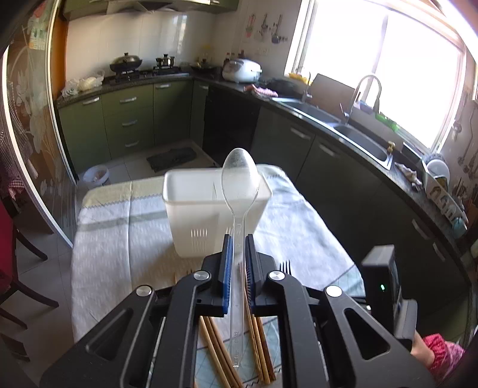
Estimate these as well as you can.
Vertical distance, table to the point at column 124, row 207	0.000 m
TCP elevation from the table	0.203 m
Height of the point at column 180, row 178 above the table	0.148 m
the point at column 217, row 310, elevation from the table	0.237 m
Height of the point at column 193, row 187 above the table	0.132 m
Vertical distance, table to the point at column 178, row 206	0.151 m
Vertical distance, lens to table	0.316 m
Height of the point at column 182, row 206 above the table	0.151 m
